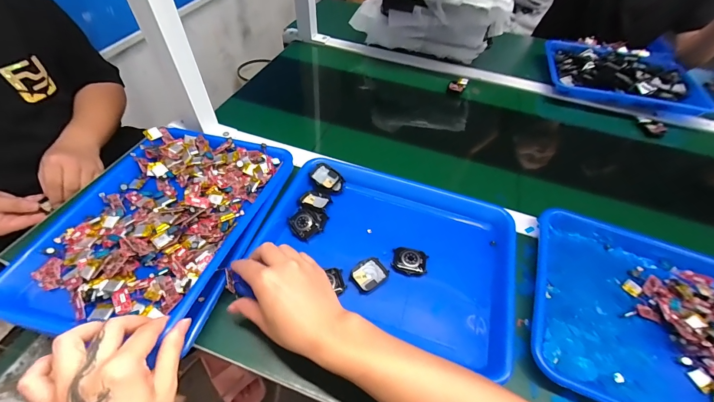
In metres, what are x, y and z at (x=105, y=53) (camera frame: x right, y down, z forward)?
(-0.744, -0.437, 0.928)

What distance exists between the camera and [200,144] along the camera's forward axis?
0.509m

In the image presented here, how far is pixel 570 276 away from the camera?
42.0 centimetres

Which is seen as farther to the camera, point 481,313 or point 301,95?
point 301,95

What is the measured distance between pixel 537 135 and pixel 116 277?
1.308 m

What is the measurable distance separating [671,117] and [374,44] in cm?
67.3

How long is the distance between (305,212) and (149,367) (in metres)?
0.243

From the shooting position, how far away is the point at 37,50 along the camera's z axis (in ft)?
1.818

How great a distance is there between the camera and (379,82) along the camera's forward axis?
0.853 metres

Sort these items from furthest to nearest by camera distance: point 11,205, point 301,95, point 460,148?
1. point 460,148
2. point 301,95
3. point 11,205

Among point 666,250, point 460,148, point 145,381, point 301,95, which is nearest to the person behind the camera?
point 145,381

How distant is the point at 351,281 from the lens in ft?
1.330

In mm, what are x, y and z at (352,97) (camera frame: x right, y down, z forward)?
(-14, -307, 931)

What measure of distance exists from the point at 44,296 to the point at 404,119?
799 millimetres

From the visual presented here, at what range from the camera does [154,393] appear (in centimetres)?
25.4

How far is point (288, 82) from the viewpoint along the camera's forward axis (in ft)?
2.798

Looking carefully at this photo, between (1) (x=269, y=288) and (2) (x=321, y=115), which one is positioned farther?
(2) (x=321, y=115)

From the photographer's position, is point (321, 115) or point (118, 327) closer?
point (118, 327)

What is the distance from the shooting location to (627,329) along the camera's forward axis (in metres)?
0.386

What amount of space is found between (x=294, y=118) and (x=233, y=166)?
0.783 feet

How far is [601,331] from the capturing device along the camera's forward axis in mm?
381

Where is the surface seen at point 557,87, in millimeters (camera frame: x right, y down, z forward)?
(447, -253, 700)

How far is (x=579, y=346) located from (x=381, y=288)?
0.240 metres
